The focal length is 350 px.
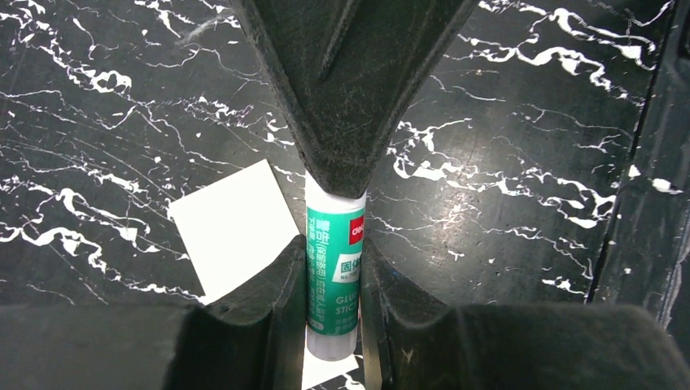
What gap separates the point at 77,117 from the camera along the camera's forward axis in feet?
1.188

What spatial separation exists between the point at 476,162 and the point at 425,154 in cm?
5.1

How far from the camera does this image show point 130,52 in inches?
14.35

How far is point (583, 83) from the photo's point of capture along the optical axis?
34.7 centimetres

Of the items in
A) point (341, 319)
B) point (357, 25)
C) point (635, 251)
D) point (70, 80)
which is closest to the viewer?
point (357, 25)

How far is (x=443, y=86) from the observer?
35.1cm

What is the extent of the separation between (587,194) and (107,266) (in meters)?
0.482

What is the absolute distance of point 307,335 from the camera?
129 mm

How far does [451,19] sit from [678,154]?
0.405 metres

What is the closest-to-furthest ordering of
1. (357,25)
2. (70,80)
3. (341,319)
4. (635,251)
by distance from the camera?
(357,25) → (341,319) → (635,251) → (70,80)

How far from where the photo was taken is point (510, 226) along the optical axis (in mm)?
341

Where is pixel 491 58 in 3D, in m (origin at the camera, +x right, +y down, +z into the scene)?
(0.154, -0.142, 0.352)

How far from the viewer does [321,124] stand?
8.7 centimetres

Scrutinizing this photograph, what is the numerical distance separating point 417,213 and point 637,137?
23.0 cm

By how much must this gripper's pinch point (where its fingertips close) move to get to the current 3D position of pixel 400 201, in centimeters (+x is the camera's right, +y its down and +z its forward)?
(6.3, -1.5, 19.7)

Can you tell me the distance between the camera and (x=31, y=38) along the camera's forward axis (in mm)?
369

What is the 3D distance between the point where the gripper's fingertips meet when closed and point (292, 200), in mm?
206

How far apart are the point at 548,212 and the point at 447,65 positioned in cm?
17.7

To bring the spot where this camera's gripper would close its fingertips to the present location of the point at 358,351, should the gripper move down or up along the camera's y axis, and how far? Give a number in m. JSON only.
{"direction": "down", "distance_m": 0.130}

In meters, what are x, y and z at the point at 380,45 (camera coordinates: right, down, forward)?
(0.010, -0.035, 0.080)

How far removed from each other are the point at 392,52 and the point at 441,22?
12 mm

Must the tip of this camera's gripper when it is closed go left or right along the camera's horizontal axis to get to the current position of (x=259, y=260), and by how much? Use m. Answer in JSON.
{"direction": "left", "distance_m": 0.075}

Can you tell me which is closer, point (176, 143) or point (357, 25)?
point (357, 25)

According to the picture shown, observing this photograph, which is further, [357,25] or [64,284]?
[64,284]

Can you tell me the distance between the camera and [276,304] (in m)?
0.076

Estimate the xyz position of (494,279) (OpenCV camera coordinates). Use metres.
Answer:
(0.151, 0.079, 0.339)

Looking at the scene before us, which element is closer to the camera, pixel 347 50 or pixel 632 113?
pixel 347 50
